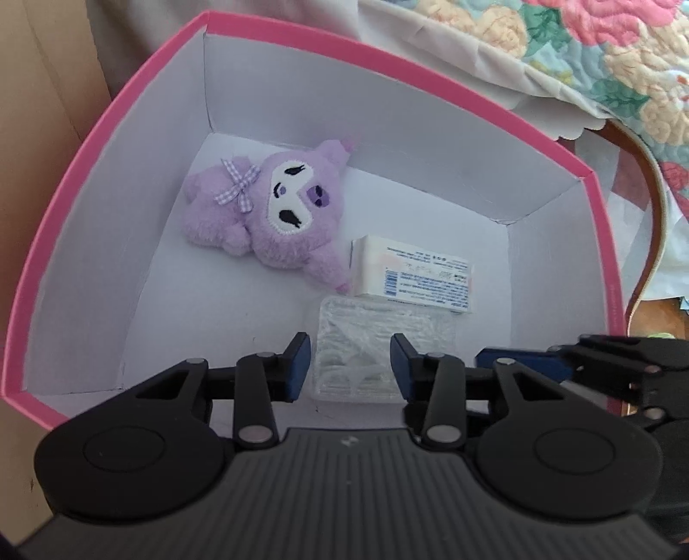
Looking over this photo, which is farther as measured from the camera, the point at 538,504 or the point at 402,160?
the point at 402,160

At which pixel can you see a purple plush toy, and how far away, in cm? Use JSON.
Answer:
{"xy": [275, 207], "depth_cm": 17.4}

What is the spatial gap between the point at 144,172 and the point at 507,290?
0.277 metres

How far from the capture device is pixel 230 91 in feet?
0.590

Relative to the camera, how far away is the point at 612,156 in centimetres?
26.4

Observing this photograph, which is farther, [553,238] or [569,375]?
[553,238]

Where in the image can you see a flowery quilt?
[594,56]

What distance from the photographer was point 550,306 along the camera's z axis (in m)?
0.206

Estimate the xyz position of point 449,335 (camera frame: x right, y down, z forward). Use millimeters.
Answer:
(65, 44, 193)

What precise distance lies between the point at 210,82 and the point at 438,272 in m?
0.197

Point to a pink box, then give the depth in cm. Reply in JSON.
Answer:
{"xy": [387, 65], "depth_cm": 15.3}

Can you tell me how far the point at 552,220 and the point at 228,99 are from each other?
26.0 centimetres

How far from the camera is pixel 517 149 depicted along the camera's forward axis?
0.185 m

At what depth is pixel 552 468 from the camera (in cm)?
4.1

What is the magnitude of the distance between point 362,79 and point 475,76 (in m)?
0.130

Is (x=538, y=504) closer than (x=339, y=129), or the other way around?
(x=538, y=504)

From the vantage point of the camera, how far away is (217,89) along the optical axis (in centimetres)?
17.7

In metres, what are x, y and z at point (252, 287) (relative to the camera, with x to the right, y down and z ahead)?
(-0.057, 0.013, 0.191)

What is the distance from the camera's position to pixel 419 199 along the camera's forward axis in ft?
0.824

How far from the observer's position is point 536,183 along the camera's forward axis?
210 mm
